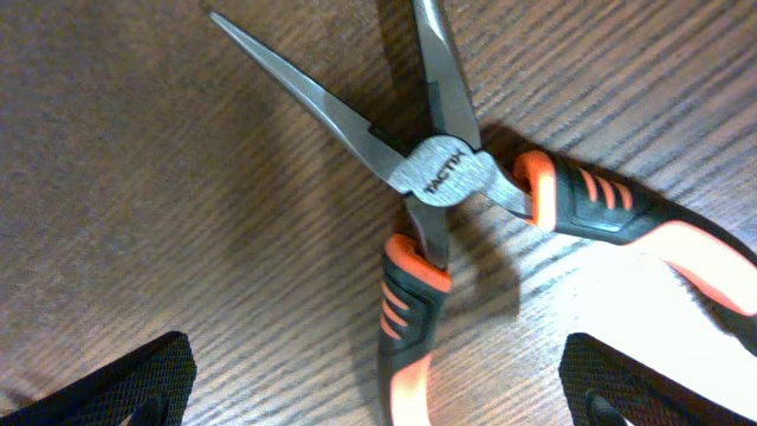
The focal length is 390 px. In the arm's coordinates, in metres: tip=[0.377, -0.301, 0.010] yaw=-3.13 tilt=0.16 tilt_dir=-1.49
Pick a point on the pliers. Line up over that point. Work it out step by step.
Pliers: pixel (580, 205)
Going straight down, the gripper lands at: (374, 340)
Offset right in the picture ≈ 0.045 m
Offset up in the picture ≈ 0.037 m
Picture right, in the arm's axes = (cos(yaw), sin(yaw)) = (cos(-3.13), sin(-3.13)) = (-1.000, -0.012)
Picture up, in the arm's axes = (-sin(yaw), cos(yaw)) = (0.012, -1.000)
Move = offset right × picture right + offset up × picture up = 0.045 × (-1.000, -0.012) + 0.037 × (0.012, -1.000) = (-0.045, -0.038) m
Target = tip + move = (0.377, -0.301) + (-0.045, -0.038) = (0.332, -0.339) m
Length of the move = √((-0.045)² + (-0.038)²) = 0.059 m
Lined up before moving (within 0.02 m)? 0.059 ≥ 0.02, so no
